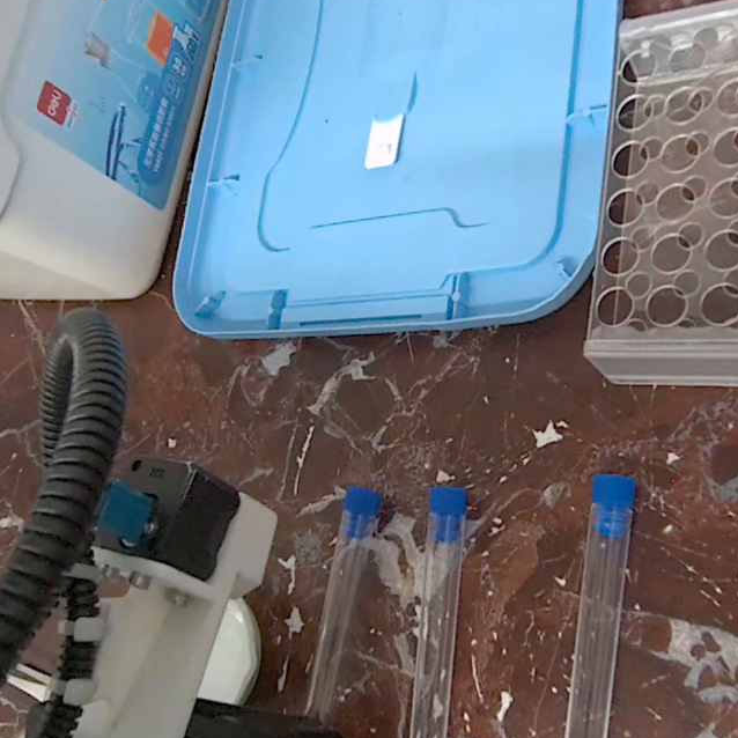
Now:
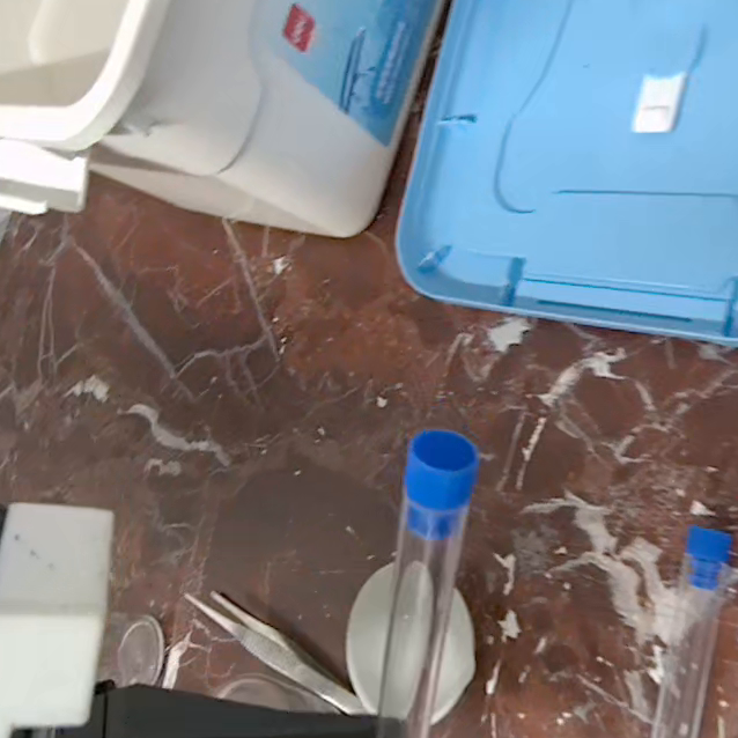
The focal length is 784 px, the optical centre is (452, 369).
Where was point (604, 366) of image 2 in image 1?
[359, 370]
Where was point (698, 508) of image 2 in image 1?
[441, 476]
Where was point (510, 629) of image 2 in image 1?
[295, 625]
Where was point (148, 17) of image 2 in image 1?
out of view
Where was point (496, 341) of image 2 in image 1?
[269, 367]
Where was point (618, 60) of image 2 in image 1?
[351, 112]
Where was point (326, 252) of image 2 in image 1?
[115, 315]
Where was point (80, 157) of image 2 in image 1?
out of view
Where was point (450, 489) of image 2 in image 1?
moved
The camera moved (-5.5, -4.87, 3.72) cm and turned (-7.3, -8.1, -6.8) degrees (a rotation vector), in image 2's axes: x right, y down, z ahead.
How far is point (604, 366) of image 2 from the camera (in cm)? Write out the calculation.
Match in image 1: (359, 370)
Lens distortion: small
Without the rotation = (359, 370) rotated by (7.3, 8.1, 6.8) degrees = (476, 265)
Parallax in x = 476 - 604 = -128 px
Pixels from centre = 476 - 452 = 24 px
Depth = (focal length × move right - pixels from centre × move ahead) / parallax = (784 × (-5.5) - 24 × 3.72) / (-128) = (-4312 - 89.28) / (-128) = -4401.28 / (-128) = 34.4 cm
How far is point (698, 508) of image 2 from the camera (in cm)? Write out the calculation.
Match in image 1: (441, 476)
Lens distortion: small, but non-square pixels can throw off triangulation
Estimated depth ≈ 30.5 cm
